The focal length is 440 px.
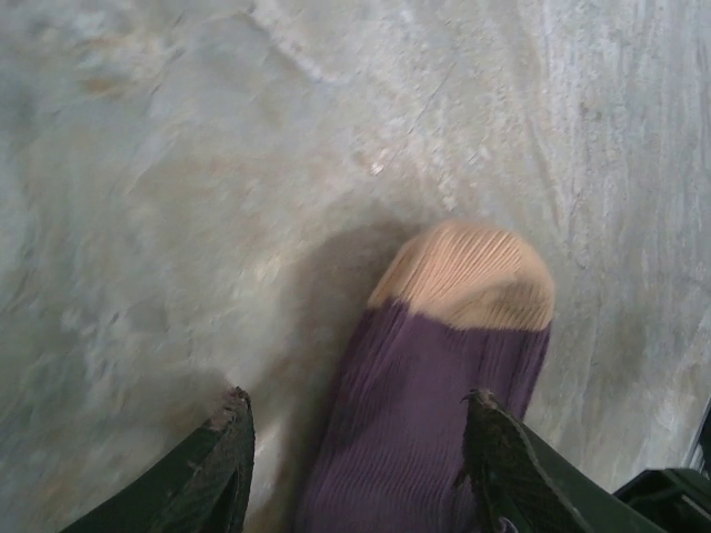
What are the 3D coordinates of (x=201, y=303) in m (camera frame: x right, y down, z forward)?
(-0.032, 0.007, 0.091)

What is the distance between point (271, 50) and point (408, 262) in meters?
0.06

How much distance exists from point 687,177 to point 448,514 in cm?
24.4

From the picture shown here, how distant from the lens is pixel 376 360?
0.11 metres

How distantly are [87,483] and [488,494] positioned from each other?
76 millimetres

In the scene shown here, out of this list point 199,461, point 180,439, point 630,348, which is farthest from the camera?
point 630,348

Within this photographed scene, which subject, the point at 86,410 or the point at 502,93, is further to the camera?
the point at 502,93

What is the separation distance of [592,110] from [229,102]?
160 mm

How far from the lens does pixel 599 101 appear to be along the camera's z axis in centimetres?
18.6

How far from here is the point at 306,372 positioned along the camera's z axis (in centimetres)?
10.7

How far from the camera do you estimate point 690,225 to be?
10.36 inches

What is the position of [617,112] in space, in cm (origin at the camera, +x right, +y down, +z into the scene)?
(12.0, -7.1, 19.7)

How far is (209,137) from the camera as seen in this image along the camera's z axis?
90 millimetres

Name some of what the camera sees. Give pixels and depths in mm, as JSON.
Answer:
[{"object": "purple sock", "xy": [428, 428], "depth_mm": 124}]

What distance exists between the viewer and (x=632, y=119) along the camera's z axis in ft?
0.68

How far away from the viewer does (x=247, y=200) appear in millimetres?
96

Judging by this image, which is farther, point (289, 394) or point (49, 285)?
point (289, 394)

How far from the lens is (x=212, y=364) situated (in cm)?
9.3
